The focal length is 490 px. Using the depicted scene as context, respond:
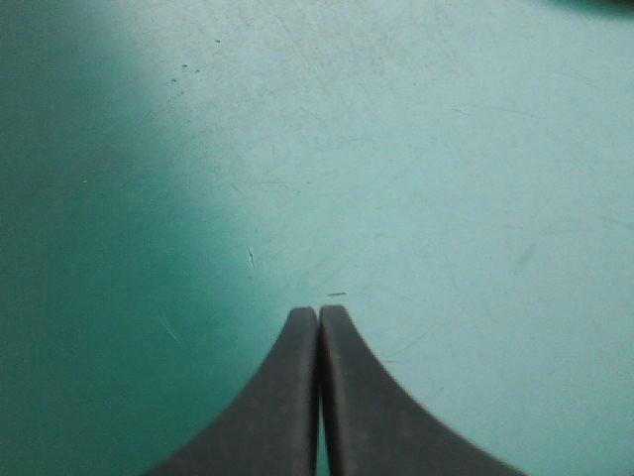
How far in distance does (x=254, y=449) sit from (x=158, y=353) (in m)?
0.199

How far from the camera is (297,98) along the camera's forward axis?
12.26 inches

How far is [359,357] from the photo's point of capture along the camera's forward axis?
0.091 meters

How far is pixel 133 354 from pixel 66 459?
0.052 meters

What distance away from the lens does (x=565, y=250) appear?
260mm

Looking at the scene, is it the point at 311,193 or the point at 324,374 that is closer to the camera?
the point at 324,374

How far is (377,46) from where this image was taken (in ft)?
1.074

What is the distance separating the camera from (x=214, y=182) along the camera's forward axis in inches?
11.32

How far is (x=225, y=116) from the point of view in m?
0.307

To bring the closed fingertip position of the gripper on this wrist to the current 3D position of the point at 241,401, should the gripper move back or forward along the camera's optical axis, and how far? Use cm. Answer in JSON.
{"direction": "back", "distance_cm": 4.2}

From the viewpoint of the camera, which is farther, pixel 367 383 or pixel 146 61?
pixel 146 61

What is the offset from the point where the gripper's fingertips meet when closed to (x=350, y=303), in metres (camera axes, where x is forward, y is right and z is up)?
(0.133, 0.017, -0.015)

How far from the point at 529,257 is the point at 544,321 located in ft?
0.111

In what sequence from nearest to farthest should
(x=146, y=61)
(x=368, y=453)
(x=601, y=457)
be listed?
(x=368, y=453), (x=601, y=457), (x=146, y=61)

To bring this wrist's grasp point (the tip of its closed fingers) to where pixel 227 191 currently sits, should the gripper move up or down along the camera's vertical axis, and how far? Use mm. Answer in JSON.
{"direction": "up", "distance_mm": 44}

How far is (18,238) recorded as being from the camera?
0.907 feet

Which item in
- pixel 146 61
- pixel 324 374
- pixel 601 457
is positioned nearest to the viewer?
pixel 324 374

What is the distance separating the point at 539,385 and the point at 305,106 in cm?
20.0

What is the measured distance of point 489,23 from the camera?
13.03 inches

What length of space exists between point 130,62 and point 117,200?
10.3 centimetres

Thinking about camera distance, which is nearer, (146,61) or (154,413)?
(154,413)

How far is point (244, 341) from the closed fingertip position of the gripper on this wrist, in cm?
13.6

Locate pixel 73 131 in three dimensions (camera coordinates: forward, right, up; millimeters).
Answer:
(306, -148, 51)

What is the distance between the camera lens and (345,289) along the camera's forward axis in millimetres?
256

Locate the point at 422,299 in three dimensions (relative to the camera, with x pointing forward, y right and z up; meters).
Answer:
(0.252, 0.056, -0.044)

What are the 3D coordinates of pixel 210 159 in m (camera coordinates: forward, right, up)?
(0.295, -0.062, 0.033)

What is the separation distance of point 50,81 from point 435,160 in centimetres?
25.2
